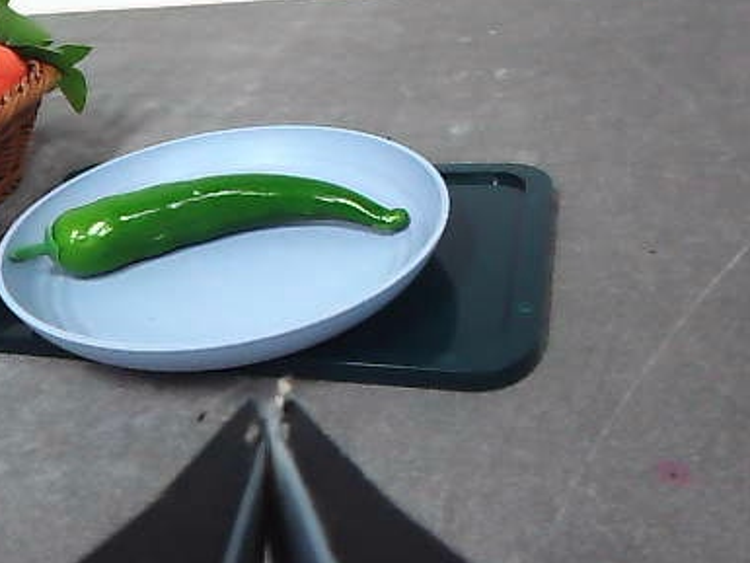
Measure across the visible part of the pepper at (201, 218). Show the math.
True size: about 15.4 cm
Edges: (34, 243), (365, 194)
Apparent size = sqrt((365 - 34)^2 + (243 - 194)^2) = 335 px
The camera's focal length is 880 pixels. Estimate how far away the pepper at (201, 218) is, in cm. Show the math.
Depth = focal length * true size / apparent size = 880 * 15.4 / 335 = 40.5 cm
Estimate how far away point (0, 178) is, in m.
0.494
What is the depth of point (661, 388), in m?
0.301
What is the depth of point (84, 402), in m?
0.340
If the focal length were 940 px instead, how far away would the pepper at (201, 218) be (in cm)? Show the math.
Depth = focal length * true size / apparent size = 940 * 15.4 / 335 = 43.2 cm
